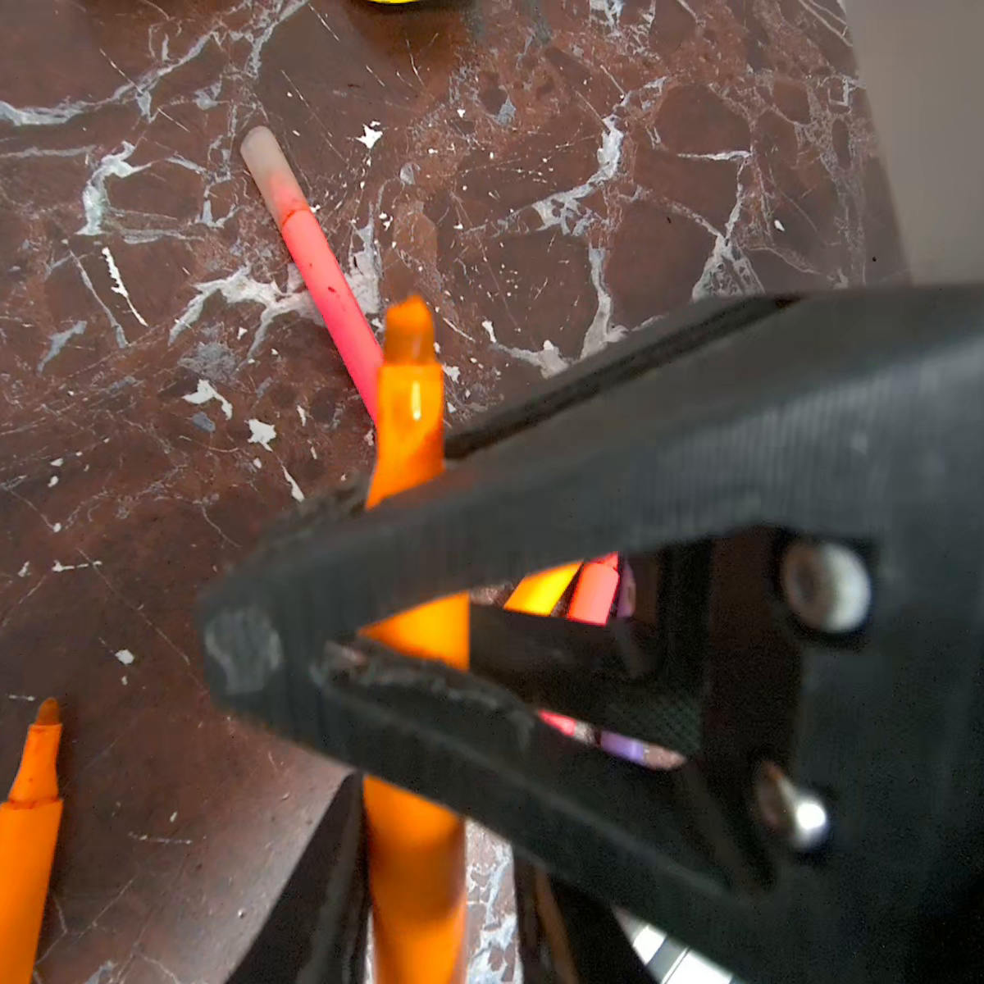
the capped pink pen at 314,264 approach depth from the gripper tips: 16.9 centimeters.
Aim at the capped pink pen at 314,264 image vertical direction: Up.
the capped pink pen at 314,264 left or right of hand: Left.
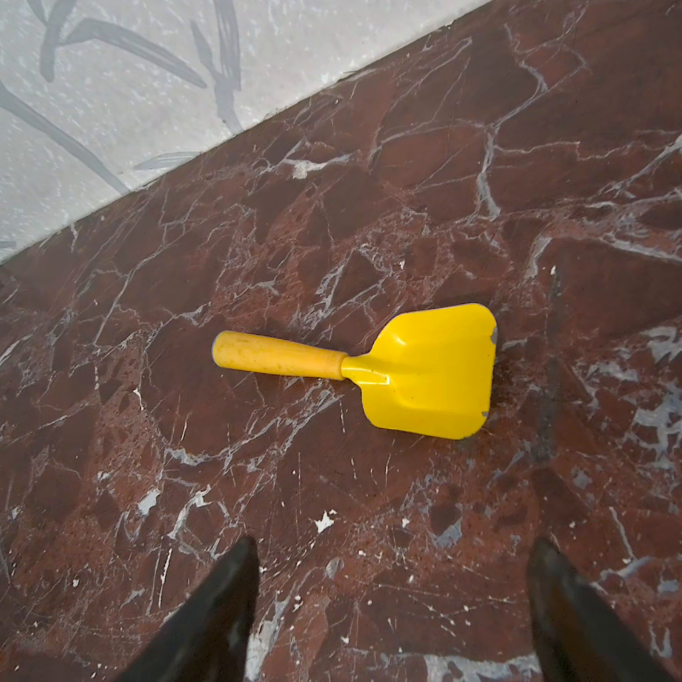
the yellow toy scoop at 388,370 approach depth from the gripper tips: 15.5 centimeters.
